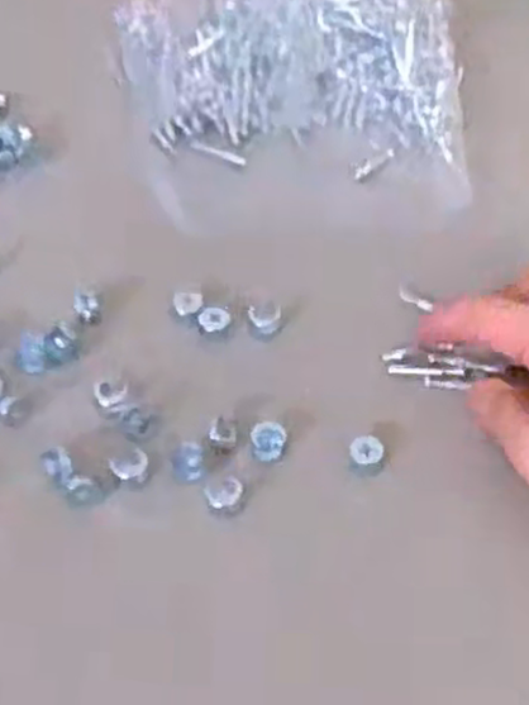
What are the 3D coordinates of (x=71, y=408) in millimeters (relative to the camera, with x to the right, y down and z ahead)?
(-78, 24, 389)

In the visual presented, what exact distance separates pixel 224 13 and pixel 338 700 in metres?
0.40

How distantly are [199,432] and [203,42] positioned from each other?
26.8 centimetres

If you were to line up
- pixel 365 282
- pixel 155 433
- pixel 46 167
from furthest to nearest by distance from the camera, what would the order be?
pixel 46 167
pixel 365 282
pixel 155 433

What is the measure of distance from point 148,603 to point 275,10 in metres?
0.37

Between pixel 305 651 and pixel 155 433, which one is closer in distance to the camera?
pixel 305 651

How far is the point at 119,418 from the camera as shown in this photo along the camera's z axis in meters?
0.39

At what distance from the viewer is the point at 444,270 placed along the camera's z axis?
450mm

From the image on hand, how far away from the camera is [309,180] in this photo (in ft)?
1.68

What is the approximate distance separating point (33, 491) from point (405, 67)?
1.104ft

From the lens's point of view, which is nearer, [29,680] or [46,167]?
[29,680]

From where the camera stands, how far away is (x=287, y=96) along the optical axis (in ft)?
1.82

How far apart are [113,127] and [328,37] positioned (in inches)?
5.34

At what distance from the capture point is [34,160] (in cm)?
51.5

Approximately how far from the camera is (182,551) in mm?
352

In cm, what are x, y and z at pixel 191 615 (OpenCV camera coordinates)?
(-2.7, 9.7, 33.9)

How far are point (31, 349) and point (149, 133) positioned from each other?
16.9cm

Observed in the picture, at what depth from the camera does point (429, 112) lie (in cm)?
54.3

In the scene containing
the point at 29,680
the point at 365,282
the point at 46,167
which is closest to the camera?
the point at 29,680

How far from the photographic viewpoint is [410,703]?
0.32 meters

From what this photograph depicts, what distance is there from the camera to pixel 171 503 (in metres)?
0.36

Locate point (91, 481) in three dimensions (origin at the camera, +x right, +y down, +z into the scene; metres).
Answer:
(-0.066, 0.050, 0.363)

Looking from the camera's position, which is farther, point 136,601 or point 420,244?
point 420,244
